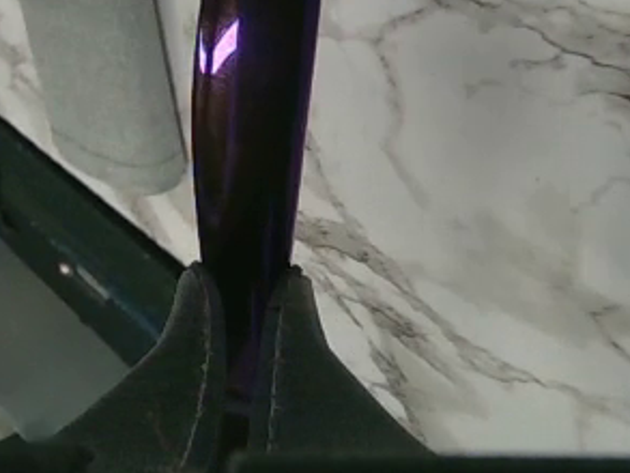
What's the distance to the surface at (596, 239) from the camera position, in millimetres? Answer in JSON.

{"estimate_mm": 228}

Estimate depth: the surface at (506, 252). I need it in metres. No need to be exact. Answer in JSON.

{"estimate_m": 0.26}

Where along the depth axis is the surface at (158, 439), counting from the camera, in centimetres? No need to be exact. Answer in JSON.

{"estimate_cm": 8}

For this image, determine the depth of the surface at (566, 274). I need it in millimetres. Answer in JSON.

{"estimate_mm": 243}

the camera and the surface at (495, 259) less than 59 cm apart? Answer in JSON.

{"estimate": true}

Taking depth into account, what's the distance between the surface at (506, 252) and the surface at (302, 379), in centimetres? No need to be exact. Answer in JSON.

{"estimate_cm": 17}

